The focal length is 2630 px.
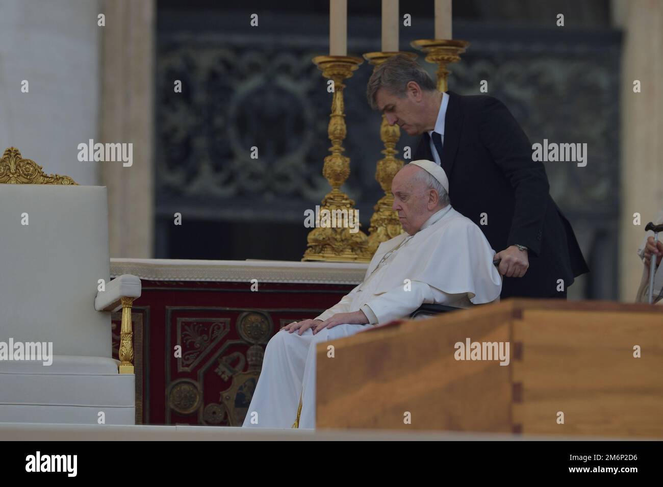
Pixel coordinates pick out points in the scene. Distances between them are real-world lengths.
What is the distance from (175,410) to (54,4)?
6540mm

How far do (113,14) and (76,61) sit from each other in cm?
222

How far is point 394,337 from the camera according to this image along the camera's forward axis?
6.56 meters

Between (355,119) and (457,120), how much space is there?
12.6m

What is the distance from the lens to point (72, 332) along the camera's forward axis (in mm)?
10492

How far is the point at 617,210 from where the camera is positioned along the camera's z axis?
2253 cm

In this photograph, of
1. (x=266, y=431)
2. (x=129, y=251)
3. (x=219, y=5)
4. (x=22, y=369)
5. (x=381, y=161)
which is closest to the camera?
(x=266, y=431)

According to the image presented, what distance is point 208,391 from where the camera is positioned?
12289 millimetres

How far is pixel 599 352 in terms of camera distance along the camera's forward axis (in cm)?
560

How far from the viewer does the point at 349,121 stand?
74.8 feet

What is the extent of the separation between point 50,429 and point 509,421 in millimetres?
951

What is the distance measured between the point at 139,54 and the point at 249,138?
6.98 feet

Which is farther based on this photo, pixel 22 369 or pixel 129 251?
pixel 129 251

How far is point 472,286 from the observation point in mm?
9586

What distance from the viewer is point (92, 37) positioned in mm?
18719

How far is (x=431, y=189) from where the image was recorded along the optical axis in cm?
999

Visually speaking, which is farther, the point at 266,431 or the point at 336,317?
the point at 336,317

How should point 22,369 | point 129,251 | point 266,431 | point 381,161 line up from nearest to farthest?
point 266,431, point 22,369, point 381,161, point 129,251

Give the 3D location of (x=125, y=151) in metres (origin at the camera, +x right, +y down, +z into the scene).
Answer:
(-1.63, -0.73, 20.70)

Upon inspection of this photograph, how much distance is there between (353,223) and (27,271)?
2.53 meters

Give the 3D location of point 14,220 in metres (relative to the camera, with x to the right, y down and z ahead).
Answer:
(-1.31, -0.09, 10.84)

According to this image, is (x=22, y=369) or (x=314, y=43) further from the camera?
(x=314, y=43)

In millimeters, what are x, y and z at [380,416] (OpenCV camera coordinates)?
(122, 430, 6512)
